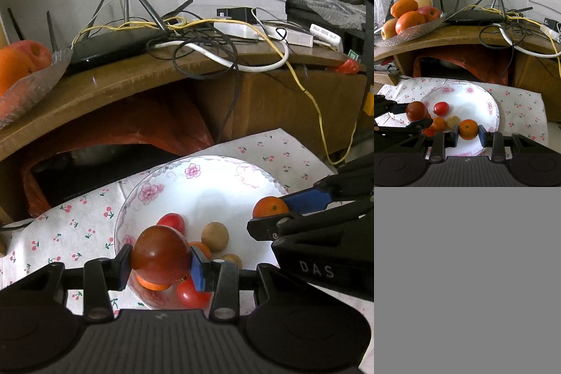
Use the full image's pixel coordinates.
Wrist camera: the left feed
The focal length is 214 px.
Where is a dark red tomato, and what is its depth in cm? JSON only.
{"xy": [161, 254], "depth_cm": 12.6}
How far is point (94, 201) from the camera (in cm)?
27.7
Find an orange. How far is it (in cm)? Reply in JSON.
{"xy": [270, 206], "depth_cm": 15.1}
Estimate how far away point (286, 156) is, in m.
0.27
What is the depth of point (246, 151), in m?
0.28
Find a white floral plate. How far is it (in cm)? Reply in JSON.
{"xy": [216, 181], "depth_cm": 24.5}
